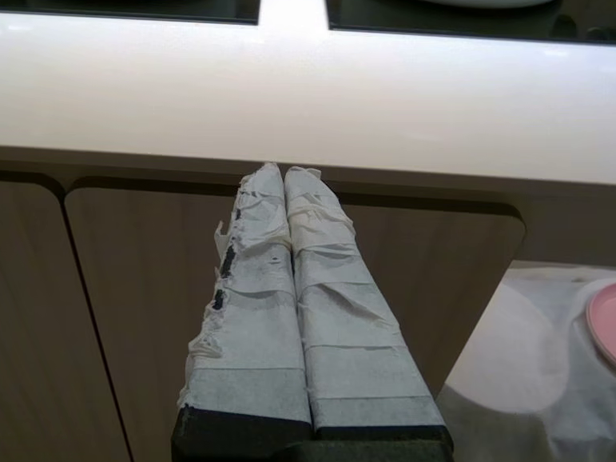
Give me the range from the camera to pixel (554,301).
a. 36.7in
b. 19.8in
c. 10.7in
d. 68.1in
a.
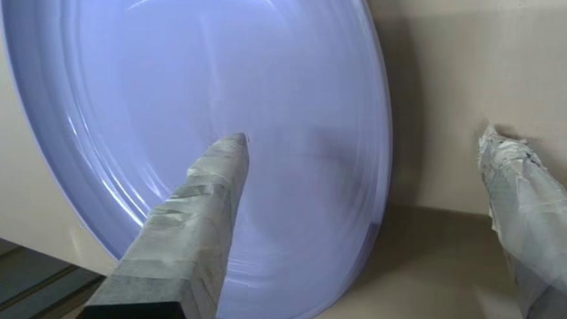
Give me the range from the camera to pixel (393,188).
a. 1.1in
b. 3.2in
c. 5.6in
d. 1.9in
c.
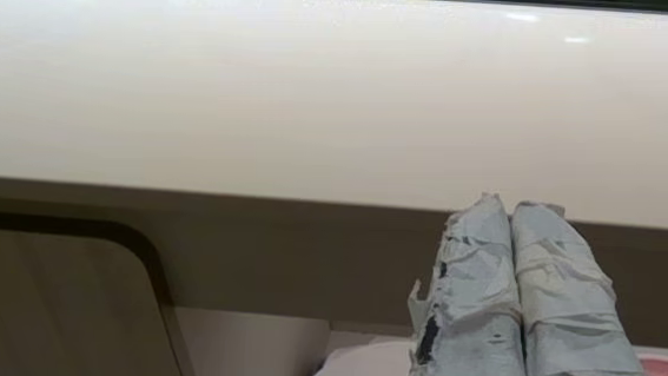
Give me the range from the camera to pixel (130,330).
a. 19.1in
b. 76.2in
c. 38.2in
a.
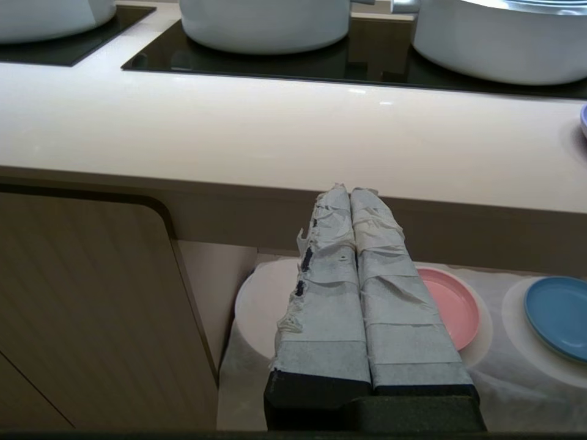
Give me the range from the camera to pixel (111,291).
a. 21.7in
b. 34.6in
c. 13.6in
a.
